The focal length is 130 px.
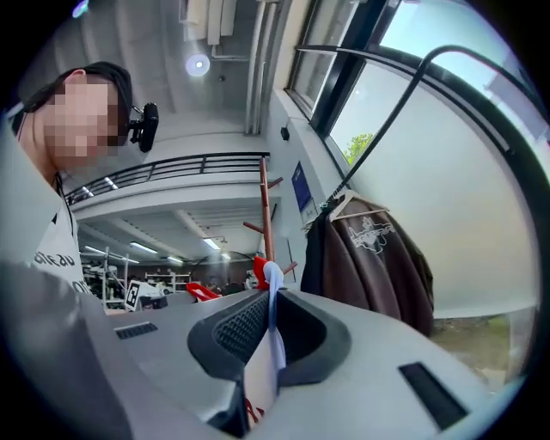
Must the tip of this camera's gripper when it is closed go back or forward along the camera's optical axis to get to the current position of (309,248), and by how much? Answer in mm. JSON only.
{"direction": "forward", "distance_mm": 396}

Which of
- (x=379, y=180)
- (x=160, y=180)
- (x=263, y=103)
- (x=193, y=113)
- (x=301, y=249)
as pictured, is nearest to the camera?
(x=379, y=180)

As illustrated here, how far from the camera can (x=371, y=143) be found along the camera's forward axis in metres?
0.401

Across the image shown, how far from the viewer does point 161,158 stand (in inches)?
95.93

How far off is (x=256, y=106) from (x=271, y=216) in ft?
8.891

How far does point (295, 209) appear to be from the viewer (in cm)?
148.9

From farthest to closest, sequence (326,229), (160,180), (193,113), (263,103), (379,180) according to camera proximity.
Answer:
(193,113) → (263,103) → (160,180) → (379,180) → (326,229)

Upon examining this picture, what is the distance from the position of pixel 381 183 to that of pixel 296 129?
3.438 ft

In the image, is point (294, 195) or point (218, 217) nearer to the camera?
point (294, 195)

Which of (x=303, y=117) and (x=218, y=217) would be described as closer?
(x=303, y=117)

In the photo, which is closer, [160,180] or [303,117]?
[303,117]

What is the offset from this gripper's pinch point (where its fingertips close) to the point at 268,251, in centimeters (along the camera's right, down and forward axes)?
(-1.7, 4.8, 33.9)

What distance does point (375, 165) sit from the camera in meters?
0.767

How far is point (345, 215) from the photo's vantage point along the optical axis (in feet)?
1.644

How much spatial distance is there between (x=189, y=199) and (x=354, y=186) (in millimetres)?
2240

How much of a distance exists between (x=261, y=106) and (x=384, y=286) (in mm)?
3729

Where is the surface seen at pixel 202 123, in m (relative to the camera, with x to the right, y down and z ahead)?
(-2.105, -2.867, 2.899)

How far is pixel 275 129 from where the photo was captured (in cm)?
202.1

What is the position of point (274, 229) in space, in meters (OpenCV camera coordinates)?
(-0.017, 0.160, 2.789)

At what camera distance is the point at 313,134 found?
126.0 centimetres

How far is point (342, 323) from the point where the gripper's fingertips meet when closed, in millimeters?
68

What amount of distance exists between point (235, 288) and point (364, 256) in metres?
1.007

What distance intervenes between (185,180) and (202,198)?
51.2cm

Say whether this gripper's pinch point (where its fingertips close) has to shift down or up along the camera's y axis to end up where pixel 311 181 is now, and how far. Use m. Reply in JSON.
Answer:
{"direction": "up", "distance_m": 0.402}

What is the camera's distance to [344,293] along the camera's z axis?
1.120 feet

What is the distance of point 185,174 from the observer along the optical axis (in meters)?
2.315

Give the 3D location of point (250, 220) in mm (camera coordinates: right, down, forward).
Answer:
(-669, -56, 3435)
